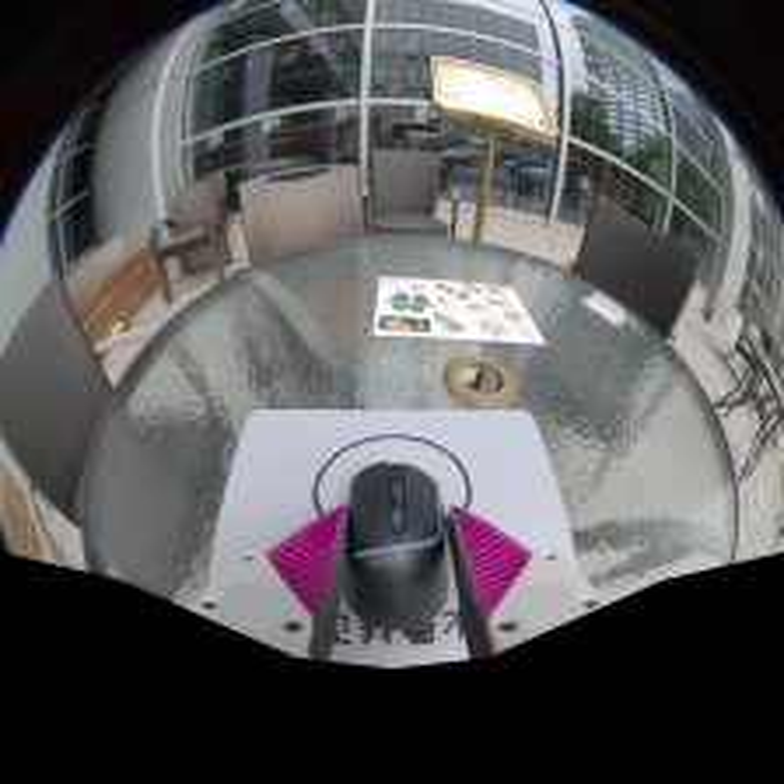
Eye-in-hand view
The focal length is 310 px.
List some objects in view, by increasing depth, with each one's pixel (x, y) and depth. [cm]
1. white mouse pad: [288, 467]; 23.2 cm
2. round tan ring: [453, 372]; 30.8 cm
3. sticker sheet: [439, 309]; 39.7 cm
4. brown wicker chair: [295, 208]; 100.1 cm
5. brown wicker chair: [201, 204]; 185.5 cm
6. brown wicker chair: [404, 180]; 190.7 cm

